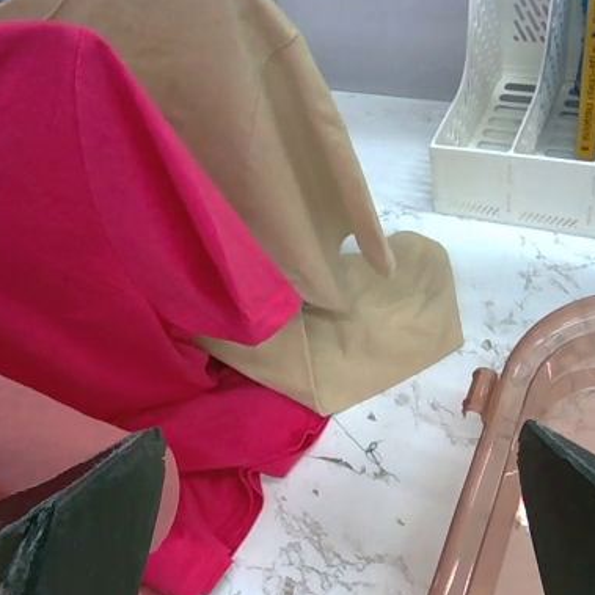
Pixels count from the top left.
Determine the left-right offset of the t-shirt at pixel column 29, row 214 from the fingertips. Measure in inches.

Something like 6.4 inches to the left.

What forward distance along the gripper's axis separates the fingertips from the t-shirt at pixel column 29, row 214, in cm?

18.3 centimeters ahead.

